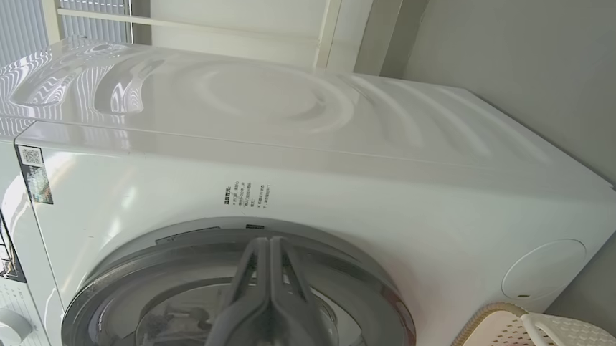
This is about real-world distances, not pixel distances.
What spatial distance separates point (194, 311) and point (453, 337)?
37.6cm

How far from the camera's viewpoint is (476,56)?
0.910m

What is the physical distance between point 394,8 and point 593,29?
2.205ft

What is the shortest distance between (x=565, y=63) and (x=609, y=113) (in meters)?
0.138

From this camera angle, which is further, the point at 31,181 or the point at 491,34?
the point at 491,34

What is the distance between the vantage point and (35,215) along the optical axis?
1.190 ft

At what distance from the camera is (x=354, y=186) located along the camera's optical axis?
0.392 meters

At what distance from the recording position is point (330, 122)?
0.506 m

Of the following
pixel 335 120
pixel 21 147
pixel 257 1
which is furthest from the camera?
pixel 257 1

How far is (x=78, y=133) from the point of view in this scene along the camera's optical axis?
36.6cm

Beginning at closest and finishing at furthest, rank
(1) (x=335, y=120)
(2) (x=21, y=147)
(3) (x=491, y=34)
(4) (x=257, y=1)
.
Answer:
(2) (x=21, y=147)
(1) (x=335, y=120)
(3) (x=491, y=34)
(4) (x=257, y=1)

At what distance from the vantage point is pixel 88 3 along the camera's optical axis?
107.9cm

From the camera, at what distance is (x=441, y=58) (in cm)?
107.1

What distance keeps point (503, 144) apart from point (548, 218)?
140mm

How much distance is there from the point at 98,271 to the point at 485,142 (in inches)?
21.31

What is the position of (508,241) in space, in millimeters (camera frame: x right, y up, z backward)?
(238, -84, -445)

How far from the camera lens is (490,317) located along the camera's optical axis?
0.494m

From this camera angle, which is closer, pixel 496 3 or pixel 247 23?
pixel 496 3

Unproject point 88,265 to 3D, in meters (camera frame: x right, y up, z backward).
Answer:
(-0.278, -0.115, -0.402)

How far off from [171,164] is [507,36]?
2.498 ft

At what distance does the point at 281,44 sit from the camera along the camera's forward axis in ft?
4.118

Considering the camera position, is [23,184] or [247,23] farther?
[247,23]

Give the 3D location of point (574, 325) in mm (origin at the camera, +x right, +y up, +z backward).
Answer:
(307, -177, -421)
